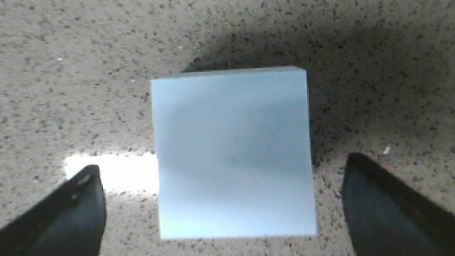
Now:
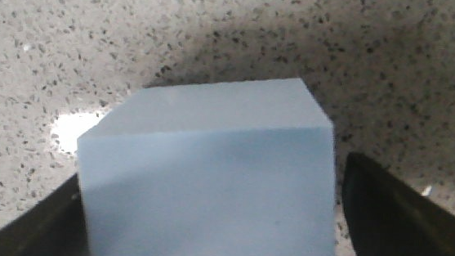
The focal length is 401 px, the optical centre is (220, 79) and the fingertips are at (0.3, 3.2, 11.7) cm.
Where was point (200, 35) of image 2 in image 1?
[222, 36]
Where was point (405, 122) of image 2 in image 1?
[368, 98]
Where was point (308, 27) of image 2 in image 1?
[297, 30]
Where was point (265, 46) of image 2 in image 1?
[267, 43]
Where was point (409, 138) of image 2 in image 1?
[371, 110]
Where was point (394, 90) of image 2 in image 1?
[358, 75]
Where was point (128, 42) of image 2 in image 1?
[171, 41]
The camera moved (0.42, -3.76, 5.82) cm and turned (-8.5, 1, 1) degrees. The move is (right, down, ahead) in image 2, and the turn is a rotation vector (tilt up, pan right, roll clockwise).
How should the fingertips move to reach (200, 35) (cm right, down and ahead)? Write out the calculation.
Same point in image 1: (222, 36)
Lens distortion: small
Without the rotation = (222, 36) rotated by (8.5, -1, -1) degrees = (214, -26)
Parallax in y = -26 − 35 = -61 px
Pixels from centre = -26 − 79 = -105 px
Depth = (focal length × move down − pixels from centre × move ahead) ÷ parallax = (401 × (-3.76) − (-105) × 5.82) ÷ (-61) = (-1507.76 − (-611.1)) ÷ (-61) = -896.66 ÷ (-61) = 14.7 cm
Right of the camera = (x − centre x) × depth ÷ focal length = (200 − 220) × 14.7 ÷ 401 = -0.7 cm
Down from the camera = (y − centre y) × depth ÷ focal length = (35 − 79) × 14.7 ÷ 401 = -1.6 cm
Offset = (right, down, depth) − fingertips = (-0.7, -1.6, 14.7) − (0.3, 3.2, 11.7) = (-1.0, -4.8, 3.0) cm
Between the fingers? no
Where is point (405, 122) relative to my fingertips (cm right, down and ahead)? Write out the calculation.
Same point in image 1: (368, 98)
Lens distortion: small
Without the rotation = (368, 98) rotated by (8.5, -1, -1) degrees = (361, 36)
Parallax in y = 36 − 122 = -86 px
Pixels from centre = 36 − 79 = -43 px
Depth = (focal length × move down − pixels from centre × move ahead) ÷ parallax = (401 × (-3.76) − (-43) × 5.82) ÷ (-86) = (-1507.76 − (-250.26)) ÷ (-86) = -1257.5 ÷ (-86) = 14.6 cm
Right of the camera = (x − centre x) × depth ÷ focal length = (405 − 220) × 14.6 ÷ 401 = 6.7 cm
Down from the camera = (y − centre y) × depth ÷ focal length = (122 − 79) × 14.6 ÷ 401 = 1.6 cm
Offset = (right, down, depth) − fingertips = (6.7, 1.6, 14.6) − (0.3, 3.2, 11.7) = (6.4, -1.6, 2.9) cm
Between the fingers? no
